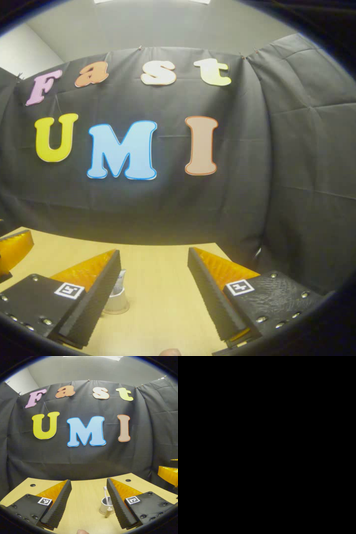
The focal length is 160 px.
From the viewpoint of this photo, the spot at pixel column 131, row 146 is 691 mm away.
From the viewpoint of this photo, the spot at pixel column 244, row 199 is 710 mm away.
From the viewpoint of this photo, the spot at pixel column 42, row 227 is 623 mm away.
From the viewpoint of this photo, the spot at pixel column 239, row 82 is 728 mm away.
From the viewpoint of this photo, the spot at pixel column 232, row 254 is 722 mm away.
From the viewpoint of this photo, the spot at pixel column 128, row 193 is 697 mm away.
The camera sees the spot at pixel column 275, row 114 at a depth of 646 mm.
